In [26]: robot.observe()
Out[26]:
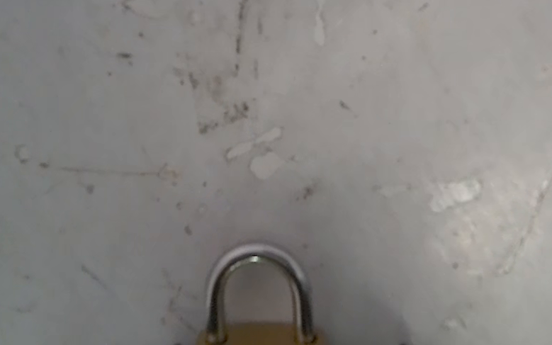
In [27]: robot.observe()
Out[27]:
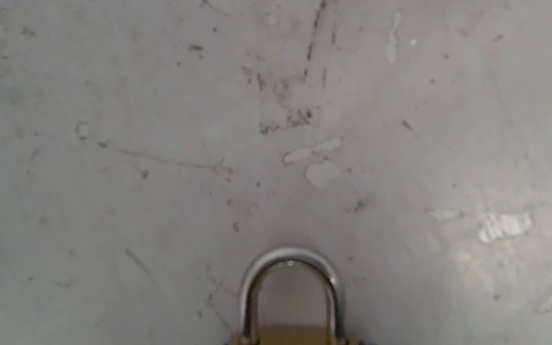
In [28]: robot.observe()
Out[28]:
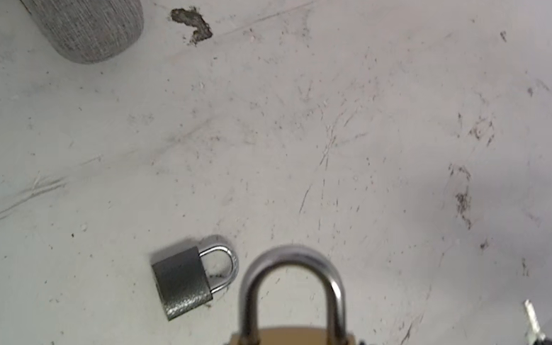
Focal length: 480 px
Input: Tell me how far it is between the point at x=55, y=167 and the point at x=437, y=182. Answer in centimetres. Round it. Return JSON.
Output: {"answer_cm": 28}
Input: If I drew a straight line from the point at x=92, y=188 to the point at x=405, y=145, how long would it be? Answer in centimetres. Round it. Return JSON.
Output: {"answer_cm": 23}
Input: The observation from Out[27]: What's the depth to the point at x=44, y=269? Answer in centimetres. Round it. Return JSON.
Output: {"answer_cm": 10}
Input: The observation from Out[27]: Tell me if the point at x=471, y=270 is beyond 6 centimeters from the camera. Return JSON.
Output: {"answer": true}
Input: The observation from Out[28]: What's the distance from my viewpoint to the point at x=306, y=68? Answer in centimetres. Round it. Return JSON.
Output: {"answer_cm": 36}
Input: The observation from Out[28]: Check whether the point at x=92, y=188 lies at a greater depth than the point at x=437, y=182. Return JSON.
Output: {"answer": false}
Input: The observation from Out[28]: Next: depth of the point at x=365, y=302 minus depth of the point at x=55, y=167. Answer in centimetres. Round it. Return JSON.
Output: {"answer_cm": 6}
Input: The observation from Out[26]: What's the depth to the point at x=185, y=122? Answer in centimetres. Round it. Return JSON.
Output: {"answer_cm": 9}
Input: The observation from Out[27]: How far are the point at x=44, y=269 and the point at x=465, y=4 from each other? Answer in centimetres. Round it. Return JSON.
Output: {"answer_cm": 10}
